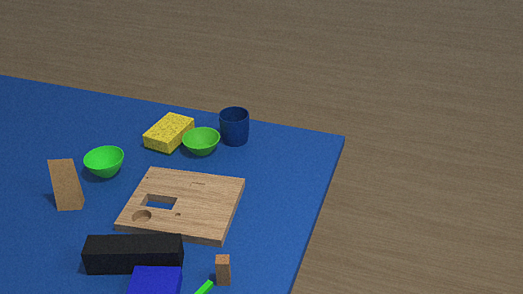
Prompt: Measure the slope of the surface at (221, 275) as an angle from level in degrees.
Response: 90

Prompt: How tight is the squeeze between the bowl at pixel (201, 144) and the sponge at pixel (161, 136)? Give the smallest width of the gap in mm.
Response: 12

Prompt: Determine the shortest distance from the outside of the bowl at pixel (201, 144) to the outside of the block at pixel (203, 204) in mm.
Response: 63

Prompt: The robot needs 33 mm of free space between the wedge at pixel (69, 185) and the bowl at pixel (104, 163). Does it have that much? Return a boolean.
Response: true

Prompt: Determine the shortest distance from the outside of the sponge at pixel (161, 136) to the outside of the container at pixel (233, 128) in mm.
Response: 72

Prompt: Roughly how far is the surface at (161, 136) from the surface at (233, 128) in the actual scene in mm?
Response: 168

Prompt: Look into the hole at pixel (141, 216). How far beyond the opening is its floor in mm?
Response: 19

